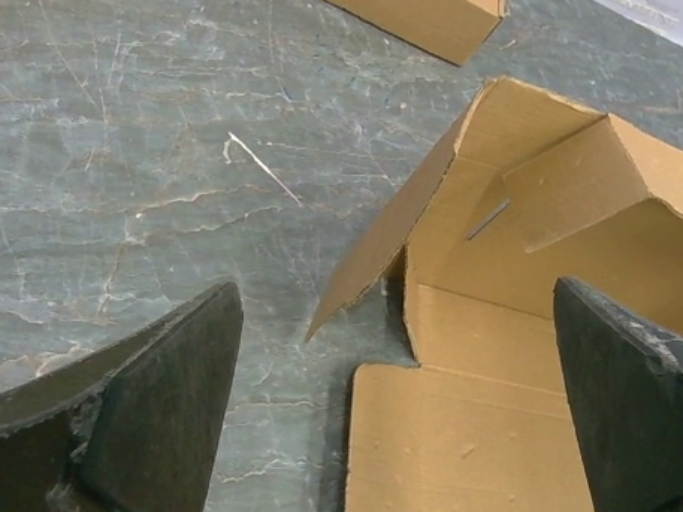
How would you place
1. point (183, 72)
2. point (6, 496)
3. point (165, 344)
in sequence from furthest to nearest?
1. point (183, 72)
2. point (165, 344)
3. point (6, 496)

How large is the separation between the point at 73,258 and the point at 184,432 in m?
0.235

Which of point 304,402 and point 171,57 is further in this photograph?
point 171,57

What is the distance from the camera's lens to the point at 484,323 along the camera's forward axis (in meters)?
0.413

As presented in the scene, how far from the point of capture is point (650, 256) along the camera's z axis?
35.9cm

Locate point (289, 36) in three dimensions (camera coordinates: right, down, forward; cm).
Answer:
(-4.1, -17.2, 45.2)

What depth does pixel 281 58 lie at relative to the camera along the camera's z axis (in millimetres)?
440

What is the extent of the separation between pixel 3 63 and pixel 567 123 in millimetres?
318

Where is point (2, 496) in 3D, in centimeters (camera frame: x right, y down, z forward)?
(-3.6, 2.5, 6.7)

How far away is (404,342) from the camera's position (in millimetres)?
382

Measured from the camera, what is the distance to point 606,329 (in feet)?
0.356

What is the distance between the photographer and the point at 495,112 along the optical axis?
25.8 centimetres

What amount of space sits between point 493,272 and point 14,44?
1.078 ft

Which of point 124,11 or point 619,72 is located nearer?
point 124,11

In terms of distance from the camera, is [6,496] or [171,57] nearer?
[6,496]

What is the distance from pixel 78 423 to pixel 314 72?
0.401m

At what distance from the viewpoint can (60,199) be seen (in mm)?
332

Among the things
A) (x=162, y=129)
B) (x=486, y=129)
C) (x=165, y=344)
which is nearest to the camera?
(x=165, y=344)

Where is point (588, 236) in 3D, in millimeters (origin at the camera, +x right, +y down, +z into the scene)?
(151, -12, 344)

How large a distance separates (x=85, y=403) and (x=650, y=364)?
0.084 m

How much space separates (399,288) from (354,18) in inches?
9.75

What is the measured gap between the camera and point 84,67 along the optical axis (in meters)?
0.370

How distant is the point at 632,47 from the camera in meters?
0.693
